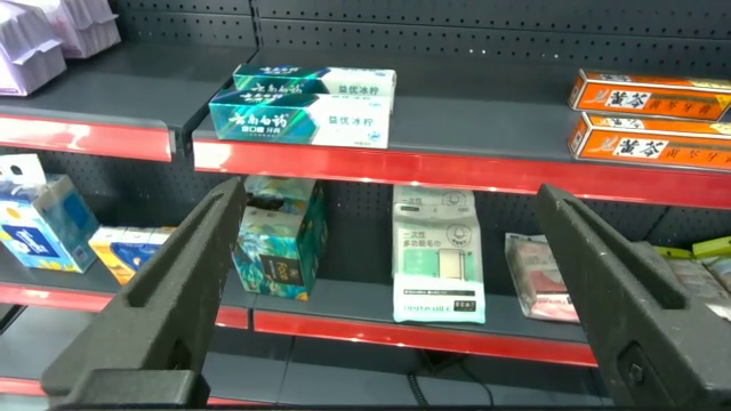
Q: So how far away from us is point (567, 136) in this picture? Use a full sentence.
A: From where the picture was taken, point (567, 136) is about 46.8 cm away.
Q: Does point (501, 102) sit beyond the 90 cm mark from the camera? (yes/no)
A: no
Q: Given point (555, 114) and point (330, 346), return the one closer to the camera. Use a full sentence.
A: Of point (555, 114) and point (330, 346), the shallower in depth is point (555, 114).
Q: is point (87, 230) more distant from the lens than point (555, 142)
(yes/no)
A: yes
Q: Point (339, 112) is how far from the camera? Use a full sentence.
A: Point (339, 112) is at a depth of 41.7 cm.
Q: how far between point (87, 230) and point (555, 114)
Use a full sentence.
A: The 3D distance between point (87, 230) and point (555, 114) comes to 87.2 cm.
